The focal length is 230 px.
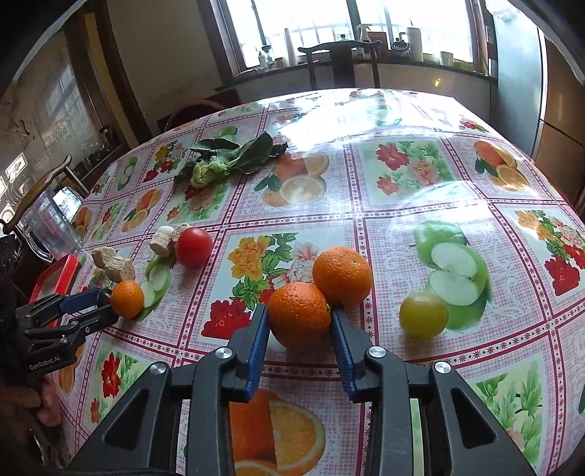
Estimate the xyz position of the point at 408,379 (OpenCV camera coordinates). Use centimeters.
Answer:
(3.8, 4.3, 6.2)

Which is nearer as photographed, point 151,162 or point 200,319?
point 200,319

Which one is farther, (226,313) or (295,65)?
(295,65)

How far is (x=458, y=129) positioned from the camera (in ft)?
0.686

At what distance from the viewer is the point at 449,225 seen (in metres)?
0.144

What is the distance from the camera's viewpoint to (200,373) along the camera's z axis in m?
0.062

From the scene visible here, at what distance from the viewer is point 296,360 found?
4.57 inches

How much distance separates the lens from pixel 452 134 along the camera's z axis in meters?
0.205

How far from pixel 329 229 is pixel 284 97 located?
0.318 metres

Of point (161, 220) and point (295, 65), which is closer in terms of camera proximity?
point (161, 220)

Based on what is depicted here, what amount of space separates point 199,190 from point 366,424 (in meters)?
0.293

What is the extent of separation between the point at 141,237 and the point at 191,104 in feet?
5.350

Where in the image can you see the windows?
(329, 22)

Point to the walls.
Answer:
(164, 48)

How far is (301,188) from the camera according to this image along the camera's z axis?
0.215 metres

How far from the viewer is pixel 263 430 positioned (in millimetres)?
91

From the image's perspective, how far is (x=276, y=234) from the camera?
0.185 m

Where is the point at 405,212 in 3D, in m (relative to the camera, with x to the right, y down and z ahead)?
(0.088, -0.033, 0.167)

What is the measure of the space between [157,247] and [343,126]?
10.40 inches
